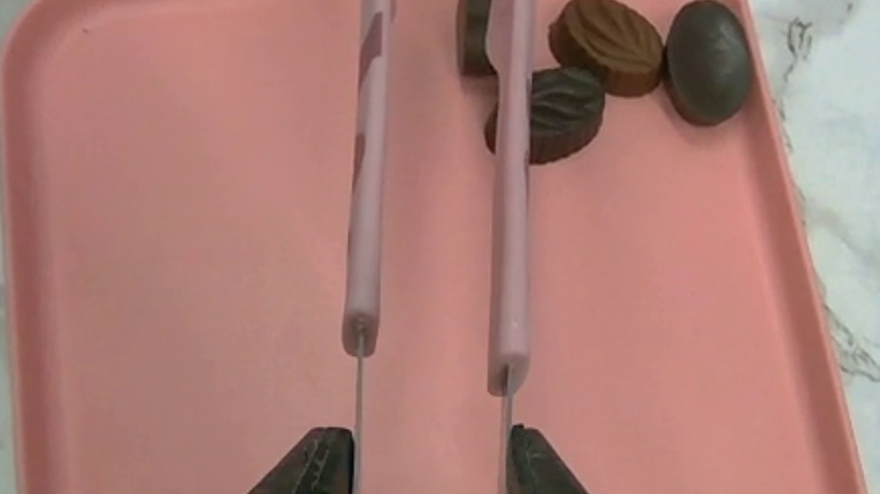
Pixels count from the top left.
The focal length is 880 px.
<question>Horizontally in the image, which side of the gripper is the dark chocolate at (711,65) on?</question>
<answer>Right</answer>
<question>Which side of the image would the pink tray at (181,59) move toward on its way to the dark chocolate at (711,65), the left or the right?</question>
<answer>Right</answer>
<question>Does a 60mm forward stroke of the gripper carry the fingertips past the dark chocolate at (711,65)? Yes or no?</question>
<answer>No</answer>
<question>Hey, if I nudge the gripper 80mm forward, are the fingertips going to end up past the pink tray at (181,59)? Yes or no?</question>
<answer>No</answer>
